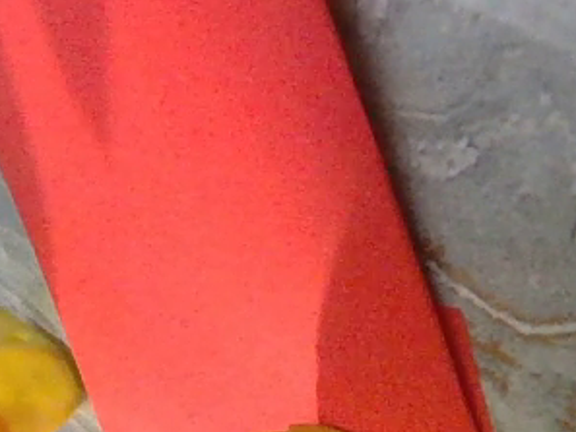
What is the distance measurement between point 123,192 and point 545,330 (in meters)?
0.067

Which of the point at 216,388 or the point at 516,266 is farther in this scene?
the point at 216,388

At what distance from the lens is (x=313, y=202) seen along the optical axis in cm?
7.8

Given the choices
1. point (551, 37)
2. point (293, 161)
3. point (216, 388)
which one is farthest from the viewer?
point (216, 388)

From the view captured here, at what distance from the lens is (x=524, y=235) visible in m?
0.060

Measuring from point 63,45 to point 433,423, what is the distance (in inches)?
2.86

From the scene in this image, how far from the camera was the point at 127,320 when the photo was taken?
0.409 ft

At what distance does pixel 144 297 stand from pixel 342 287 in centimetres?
4.7

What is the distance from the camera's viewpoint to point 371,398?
0.268 feet

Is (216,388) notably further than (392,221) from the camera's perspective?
Yes

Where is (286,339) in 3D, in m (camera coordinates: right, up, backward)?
(0.000, -0.015, -0.090)

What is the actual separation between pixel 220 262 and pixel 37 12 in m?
0.048

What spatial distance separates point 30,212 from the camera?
139mm

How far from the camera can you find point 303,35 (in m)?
0.071

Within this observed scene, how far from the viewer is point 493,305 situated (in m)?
0.065

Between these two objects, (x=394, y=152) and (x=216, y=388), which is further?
(x=216, y=388)

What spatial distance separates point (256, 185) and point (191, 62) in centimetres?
1.6

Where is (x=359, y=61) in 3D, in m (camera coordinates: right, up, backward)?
(0.006, 0.014, -0.068)

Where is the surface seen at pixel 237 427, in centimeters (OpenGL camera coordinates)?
(-0.7, -3.0, -10.8)

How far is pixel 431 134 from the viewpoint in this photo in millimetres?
64

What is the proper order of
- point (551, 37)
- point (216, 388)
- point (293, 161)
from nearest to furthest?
point (551, 37) → point (293, 161) → point (216, 388)

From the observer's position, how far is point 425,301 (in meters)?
0.071
